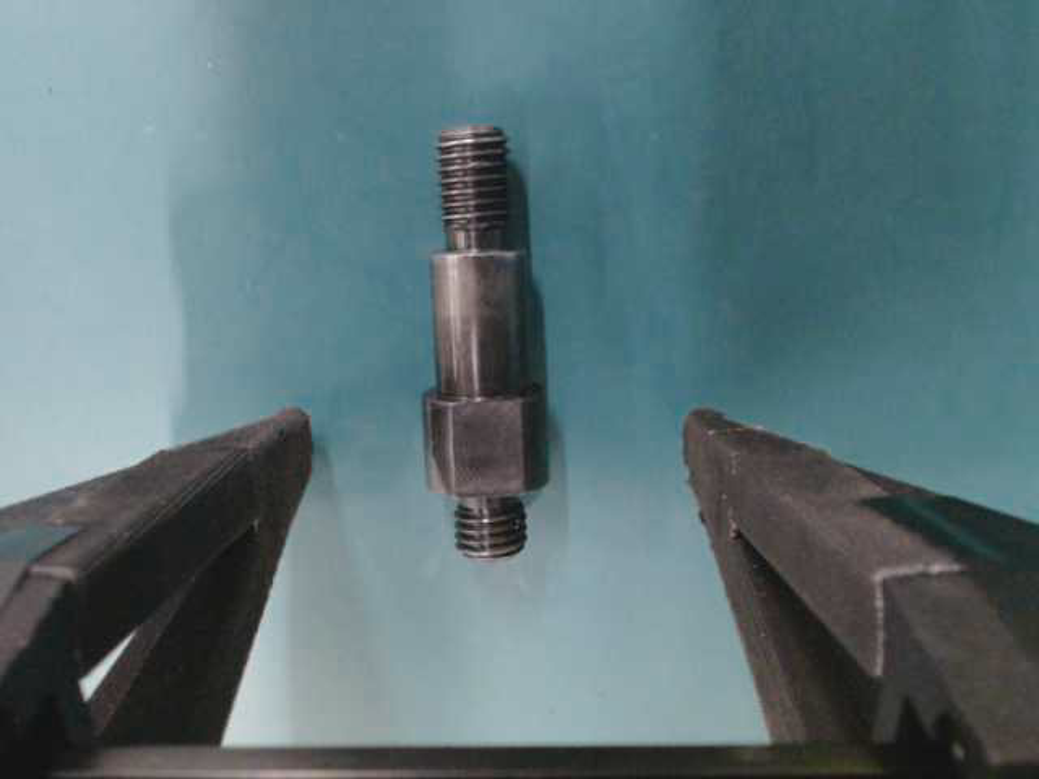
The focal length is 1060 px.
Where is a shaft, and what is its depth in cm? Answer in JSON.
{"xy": [482, 343], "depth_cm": 15.6}
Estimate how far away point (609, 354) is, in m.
0.172
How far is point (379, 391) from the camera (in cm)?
17.1
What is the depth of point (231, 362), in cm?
16.9
